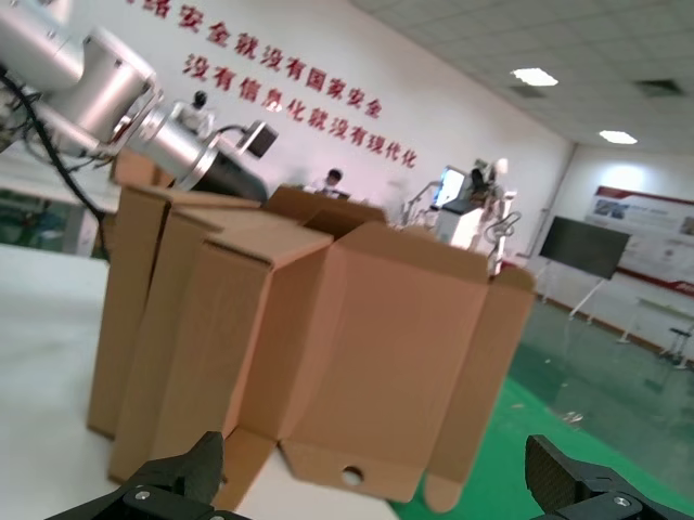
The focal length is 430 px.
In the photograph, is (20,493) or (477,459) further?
(477,459)

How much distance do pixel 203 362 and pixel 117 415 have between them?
18.5 cm

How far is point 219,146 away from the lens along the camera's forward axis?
0.549 m

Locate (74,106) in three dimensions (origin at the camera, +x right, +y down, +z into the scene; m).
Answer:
(-0.294, -0.167, 0.450)

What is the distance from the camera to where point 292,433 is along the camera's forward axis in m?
0.484

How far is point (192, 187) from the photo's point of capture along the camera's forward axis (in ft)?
1.771

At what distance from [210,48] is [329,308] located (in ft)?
21.768

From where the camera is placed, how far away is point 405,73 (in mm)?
7175

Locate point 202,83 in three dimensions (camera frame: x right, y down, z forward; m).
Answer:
(-2.120, -2.582, 6.088)

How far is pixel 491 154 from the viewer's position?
8301 millimetres

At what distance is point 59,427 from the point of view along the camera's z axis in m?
0.393

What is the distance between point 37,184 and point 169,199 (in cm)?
125.1

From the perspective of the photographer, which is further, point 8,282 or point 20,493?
point 8,282

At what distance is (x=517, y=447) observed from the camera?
0.692 metres

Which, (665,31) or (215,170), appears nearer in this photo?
(215,170)

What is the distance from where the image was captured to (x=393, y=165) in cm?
756.6

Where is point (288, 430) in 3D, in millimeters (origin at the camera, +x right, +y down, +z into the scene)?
(-69, 191, 481)

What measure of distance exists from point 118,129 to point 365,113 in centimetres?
707.0

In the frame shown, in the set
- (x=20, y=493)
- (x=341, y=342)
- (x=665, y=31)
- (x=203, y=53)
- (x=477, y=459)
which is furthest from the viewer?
(x=203, y=53)

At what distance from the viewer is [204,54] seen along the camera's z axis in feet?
19.620

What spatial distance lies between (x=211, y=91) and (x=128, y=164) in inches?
196.06

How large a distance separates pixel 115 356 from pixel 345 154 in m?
7.062

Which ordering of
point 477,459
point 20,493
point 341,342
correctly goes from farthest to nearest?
point 477,459
point 341,342
point 20,493
